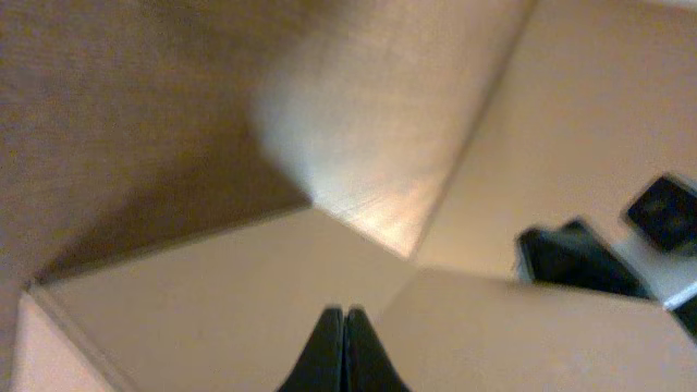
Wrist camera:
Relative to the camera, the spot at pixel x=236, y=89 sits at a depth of 0.165 m.
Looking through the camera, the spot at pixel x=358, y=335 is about 0.073 m away.
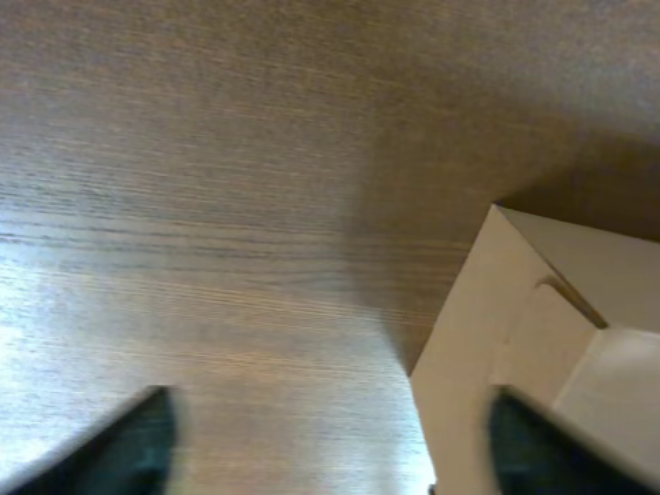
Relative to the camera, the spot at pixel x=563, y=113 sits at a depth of 0.212 m.
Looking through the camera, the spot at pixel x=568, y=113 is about 0.212 m away.
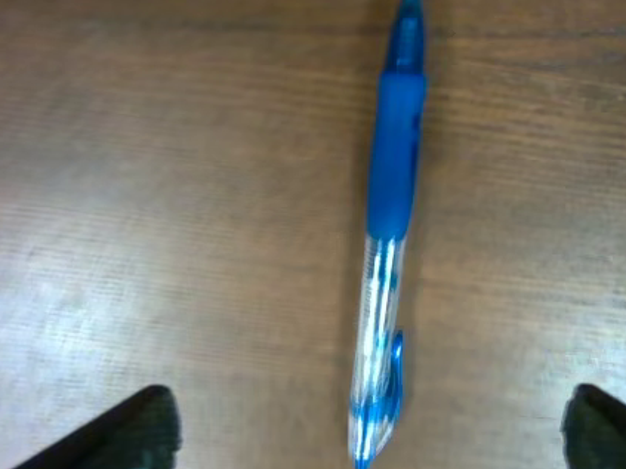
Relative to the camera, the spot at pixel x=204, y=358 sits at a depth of 0.163 m.
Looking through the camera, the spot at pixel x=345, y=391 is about 0.159 m away.
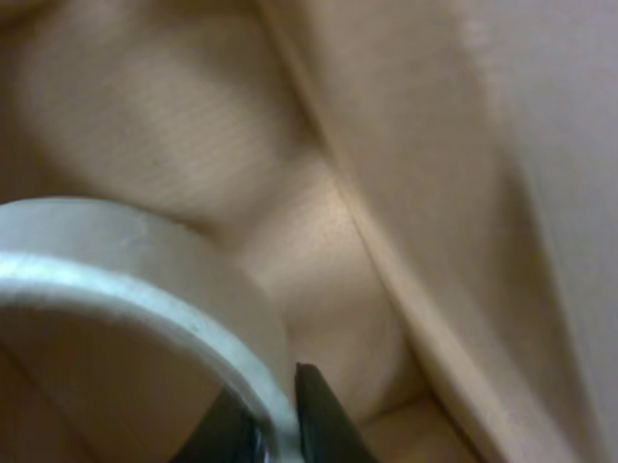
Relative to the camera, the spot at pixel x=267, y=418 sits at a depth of 0.074 m.
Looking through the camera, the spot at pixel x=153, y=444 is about 0.157 m away.
